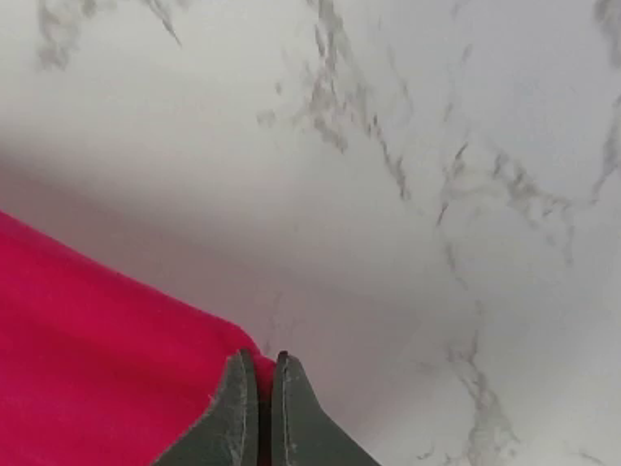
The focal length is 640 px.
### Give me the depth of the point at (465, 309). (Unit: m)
0.223

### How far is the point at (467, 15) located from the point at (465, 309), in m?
0.101

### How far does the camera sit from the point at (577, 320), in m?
0.219

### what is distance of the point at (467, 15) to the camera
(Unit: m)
0.226

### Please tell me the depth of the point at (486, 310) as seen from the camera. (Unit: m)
0.222

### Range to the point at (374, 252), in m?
0.226

